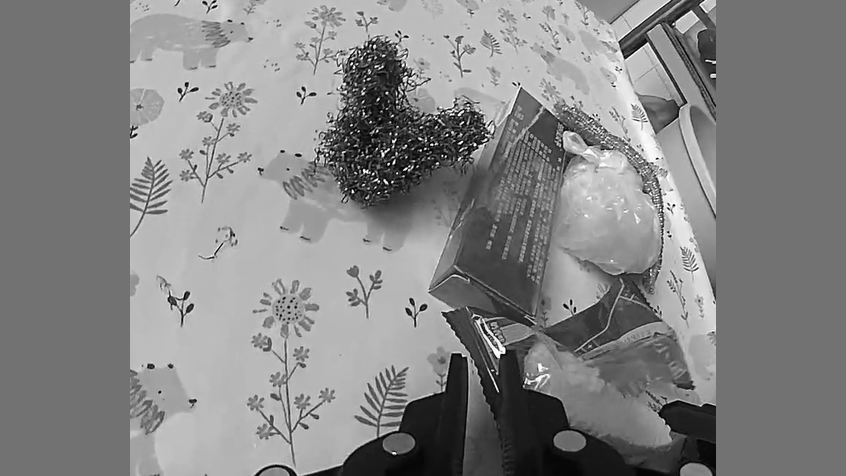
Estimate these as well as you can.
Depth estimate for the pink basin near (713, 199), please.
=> 12 inches.
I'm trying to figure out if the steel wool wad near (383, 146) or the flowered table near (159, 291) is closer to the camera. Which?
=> The flowered table.
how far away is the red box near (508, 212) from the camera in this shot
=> 7 inches.
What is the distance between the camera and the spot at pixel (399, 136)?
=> 6 inches.
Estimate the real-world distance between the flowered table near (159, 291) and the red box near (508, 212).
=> 5 inches.
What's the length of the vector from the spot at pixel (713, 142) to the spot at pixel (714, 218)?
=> 8 inches.
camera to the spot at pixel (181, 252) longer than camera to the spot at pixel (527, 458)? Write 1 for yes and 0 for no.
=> 1
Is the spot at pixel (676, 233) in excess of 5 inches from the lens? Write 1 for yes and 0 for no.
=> 1
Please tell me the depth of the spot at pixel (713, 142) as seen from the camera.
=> 17 inches.
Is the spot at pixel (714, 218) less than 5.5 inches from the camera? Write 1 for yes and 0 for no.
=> 0
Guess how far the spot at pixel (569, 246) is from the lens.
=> 8 inches.
